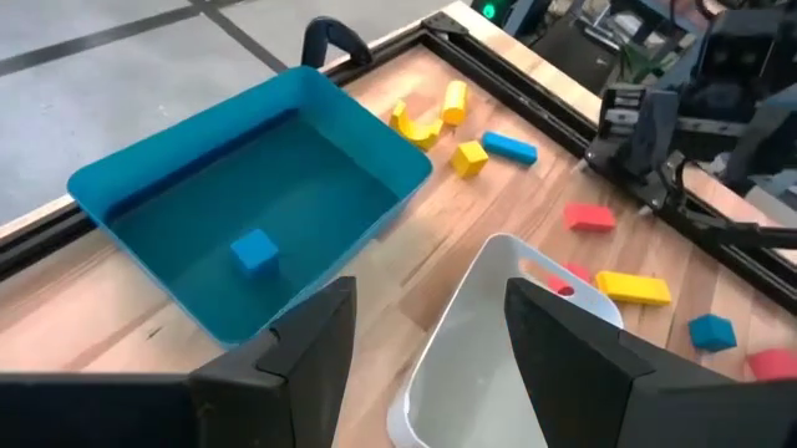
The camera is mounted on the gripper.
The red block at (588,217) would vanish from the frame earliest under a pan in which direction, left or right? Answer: left
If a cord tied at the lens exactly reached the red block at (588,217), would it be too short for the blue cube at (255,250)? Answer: no
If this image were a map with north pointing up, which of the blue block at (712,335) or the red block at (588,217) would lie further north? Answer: the red block
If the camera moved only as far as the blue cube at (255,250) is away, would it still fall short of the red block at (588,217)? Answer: yes
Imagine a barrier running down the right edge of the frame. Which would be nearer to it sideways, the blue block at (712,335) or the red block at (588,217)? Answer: the blue block
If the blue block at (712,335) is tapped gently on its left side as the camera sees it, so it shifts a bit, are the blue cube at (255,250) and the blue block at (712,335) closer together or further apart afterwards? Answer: further apart
